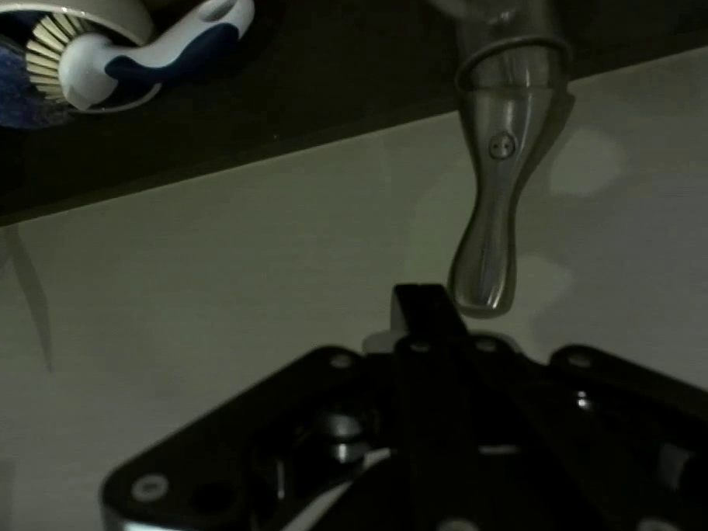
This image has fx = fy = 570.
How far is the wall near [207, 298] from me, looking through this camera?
42.5 cm
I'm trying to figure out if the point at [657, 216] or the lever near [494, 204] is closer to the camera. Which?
the lever near [494, 204]
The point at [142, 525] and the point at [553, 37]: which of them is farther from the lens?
the point at [553, 37]
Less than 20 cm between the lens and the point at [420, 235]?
no
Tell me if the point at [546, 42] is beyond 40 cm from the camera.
no
